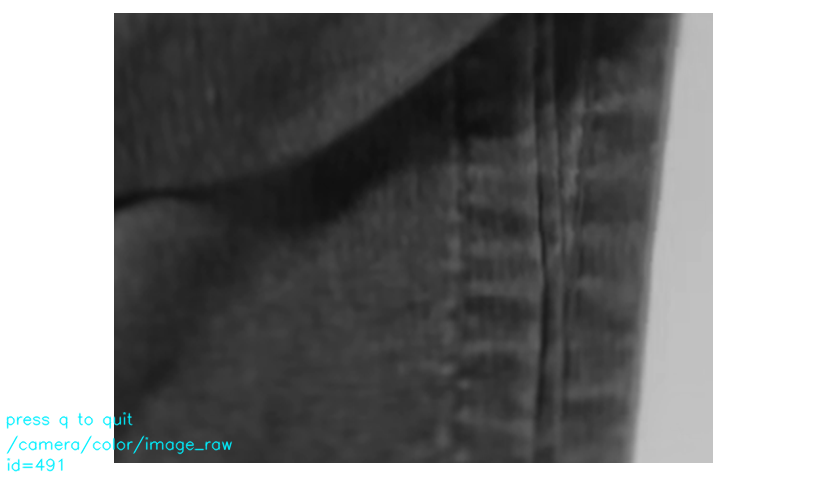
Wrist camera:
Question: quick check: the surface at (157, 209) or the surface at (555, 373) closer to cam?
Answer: surface at (157, 209)

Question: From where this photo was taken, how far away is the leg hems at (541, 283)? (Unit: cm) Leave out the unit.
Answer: 22.3

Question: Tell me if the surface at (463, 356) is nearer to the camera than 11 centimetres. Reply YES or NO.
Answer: NO

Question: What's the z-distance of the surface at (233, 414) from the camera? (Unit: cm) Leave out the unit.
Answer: 21.0

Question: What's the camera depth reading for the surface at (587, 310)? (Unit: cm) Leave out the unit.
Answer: 22.9

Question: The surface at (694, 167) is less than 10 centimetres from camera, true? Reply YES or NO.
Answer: NO

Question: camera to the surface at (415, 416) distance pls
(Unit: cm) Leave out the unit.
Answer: 21.8

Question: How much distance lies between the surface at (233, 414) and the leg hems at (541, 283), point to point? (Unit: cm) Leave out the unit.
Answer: 6.2

